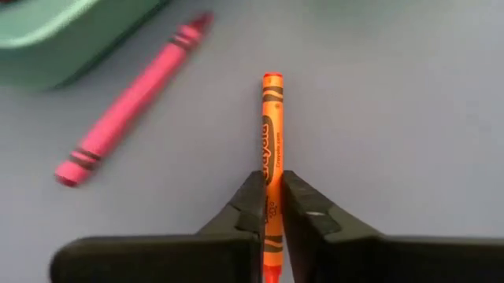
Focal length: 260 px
Sweeping the pink crayon at (102, 138) away from the orange crayon at (273, 79) means moving it which way in the image, right or left? Answer: Left
Would a leftward swipe starting at the pink crayon at (102, 138), as seen by the camera, head toward the orange crayon at (273, 79)? Answer: No
If a gradient fades the image to black at its bottom edge, which of the pink crayon at (102, 138) or the orange crayon at (273, 79) would be dimmed more? Answer: The pink crayon
If the green tray at (58, 32) had to be moved to sit on the centre marker, should it go right or left? Answer: Right
